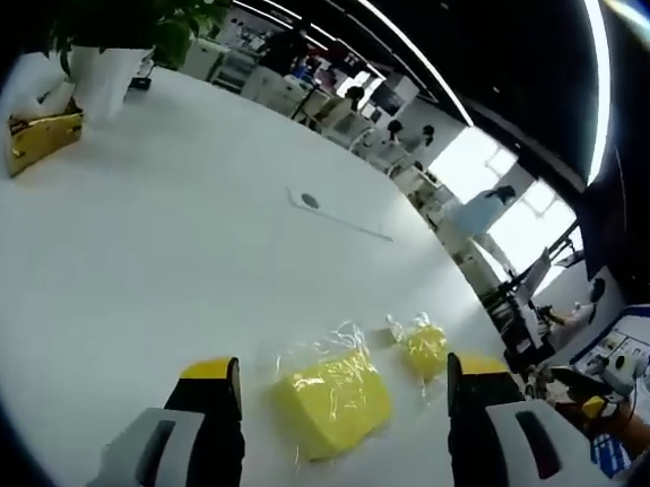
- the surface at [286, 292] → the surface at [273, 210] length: 14.5 cm
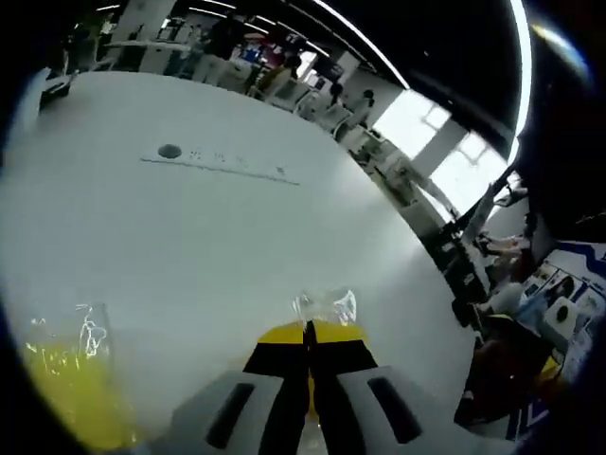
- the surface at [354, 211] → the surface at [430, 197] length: 224.4 cm
